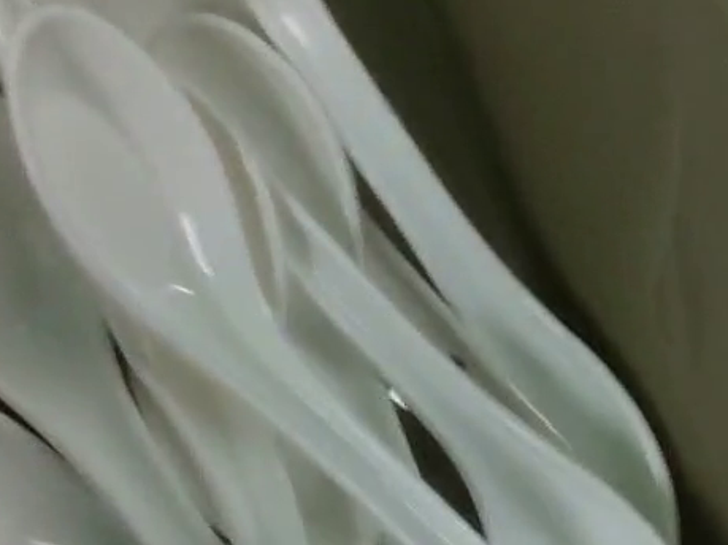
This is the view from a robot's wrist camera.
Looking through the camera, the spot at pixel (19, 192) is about 0.274 meters away.
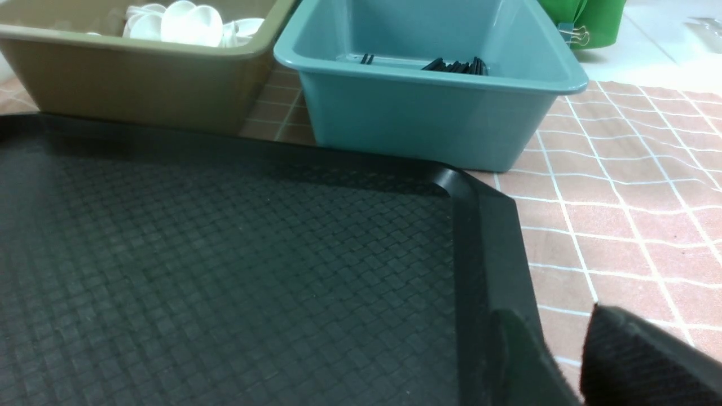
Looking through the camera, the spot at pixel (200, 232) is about 0.352 meters away.
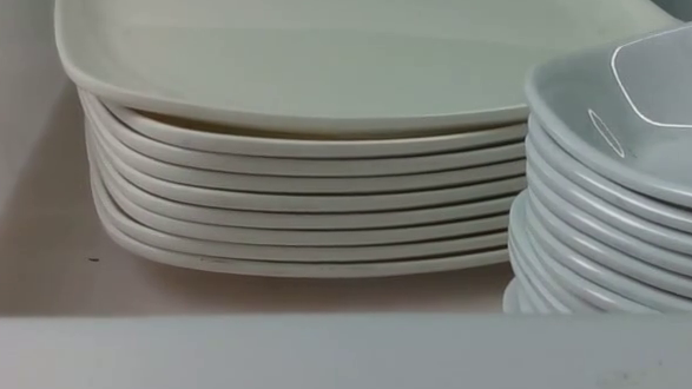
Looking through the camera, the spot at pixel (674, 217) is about 0.257 meters away.
